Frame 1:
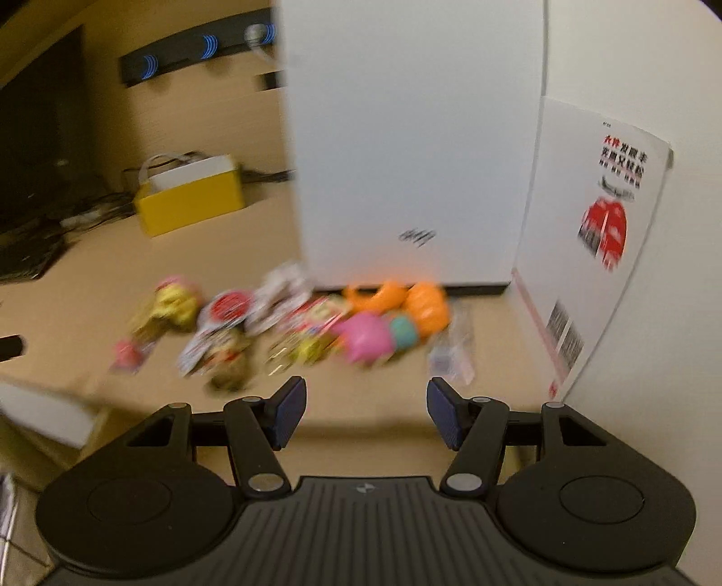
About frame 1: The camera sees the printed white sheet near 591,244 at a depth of 16.8 cm.
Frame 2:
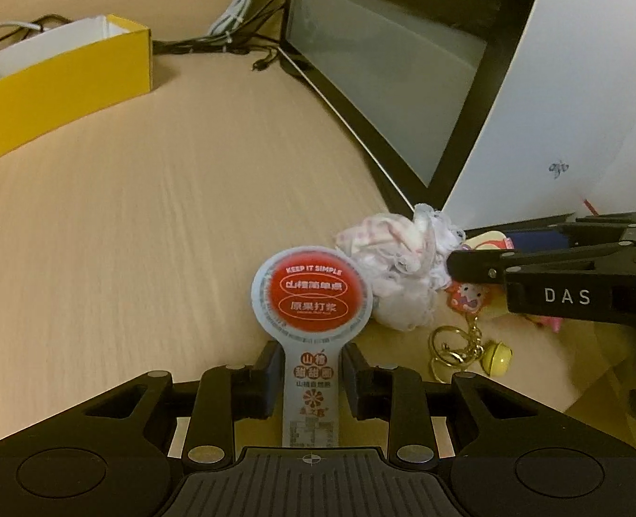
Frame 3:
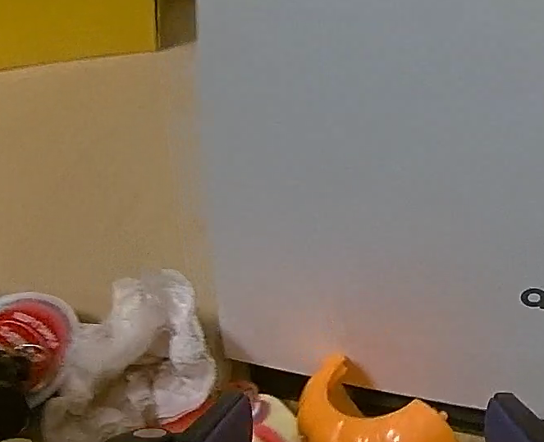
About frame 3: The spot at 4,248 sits 34.7 cm from the camera.
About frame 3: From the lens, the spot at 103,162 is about 41.2 cm away.
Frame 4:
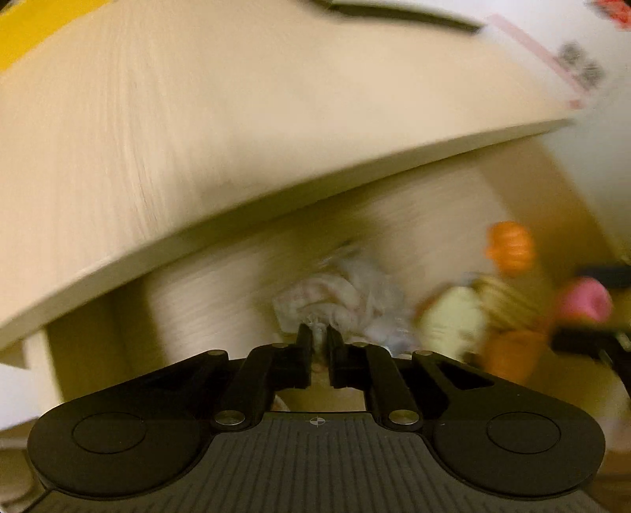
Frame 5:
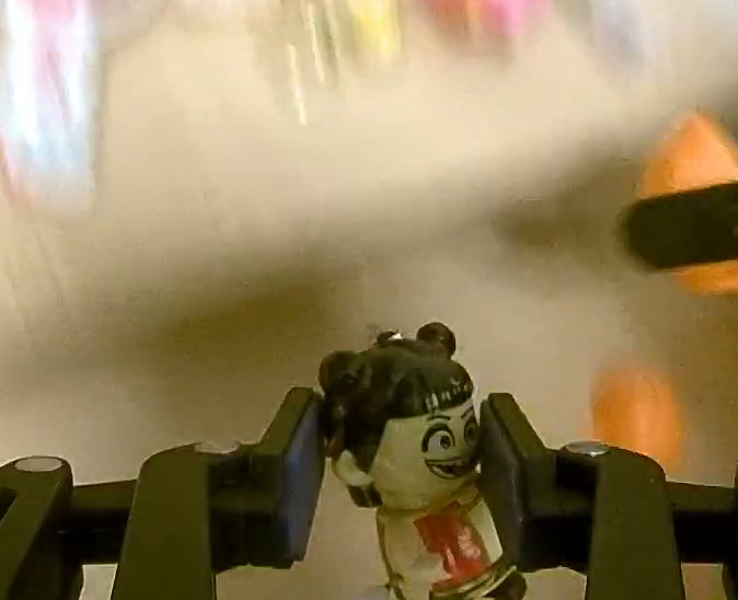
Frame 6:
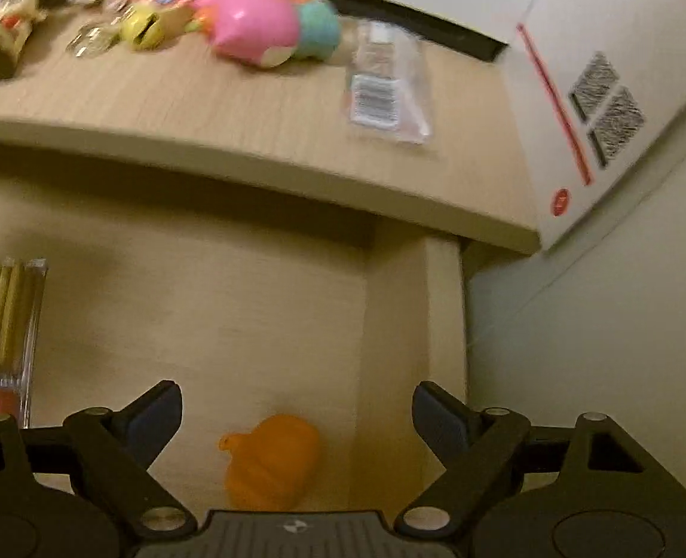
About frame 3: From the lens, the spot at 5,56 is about 51.4 cm away.
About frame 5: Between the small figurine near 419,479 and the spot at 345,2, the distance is 18.7 cm.
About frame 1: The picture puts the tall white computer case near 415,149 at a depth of 24.0 cm.
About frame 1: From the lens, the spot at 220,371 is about 24.6 cm away.
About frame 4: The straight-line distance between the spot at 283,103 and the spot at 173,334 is 16.2 cm.
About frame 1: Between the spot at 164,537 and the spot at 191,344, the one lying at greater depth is the spot at 191,344.
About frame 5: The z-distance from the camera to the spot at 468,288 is 36.7 cm.
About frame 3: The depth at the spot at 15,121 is 45.8 cm.
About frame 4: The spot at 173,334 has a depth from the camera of 18.6 cm.
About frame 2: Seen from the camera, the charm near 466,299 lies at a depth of 17.5 cm.
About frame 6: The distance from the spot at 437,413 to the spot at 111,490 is 7.6 cm.
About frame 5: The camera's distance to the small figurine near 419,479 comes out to 13.3 cm.
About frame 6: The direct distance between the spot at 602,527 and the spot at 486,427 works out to 4.2 cm.
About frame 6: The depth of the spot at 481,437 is 8.1 cm.
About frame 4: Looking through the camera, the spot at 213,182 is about 10.8 cm away.
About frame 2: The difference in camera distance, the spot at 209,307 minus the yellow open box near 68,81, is -5.5 cm.
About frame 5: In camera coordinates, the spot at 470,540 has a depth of 13.4 cm.
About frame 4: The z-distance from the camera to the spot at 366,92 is 14.6 cm.
